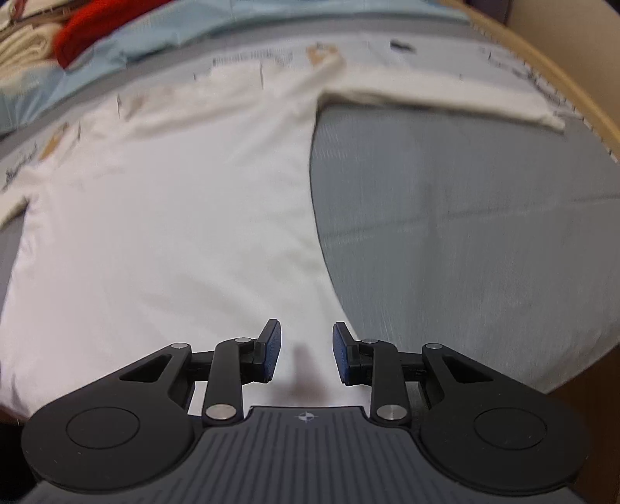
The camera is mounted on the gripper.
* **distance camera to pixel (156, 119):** 39 cm
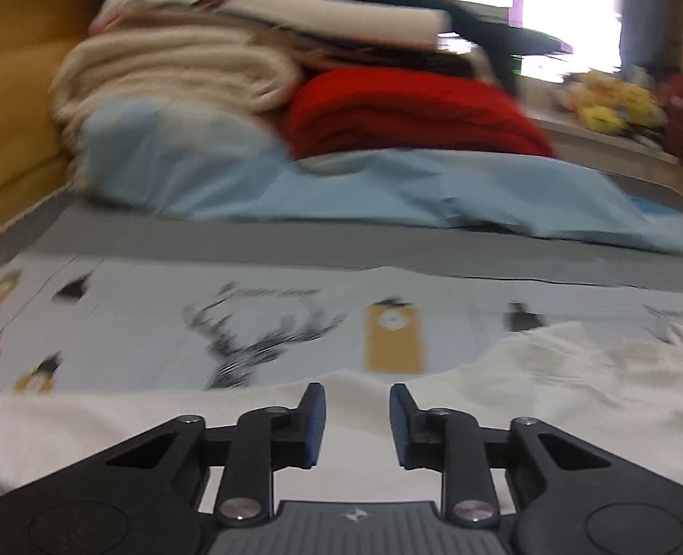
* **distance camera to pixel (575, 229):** 66 cm
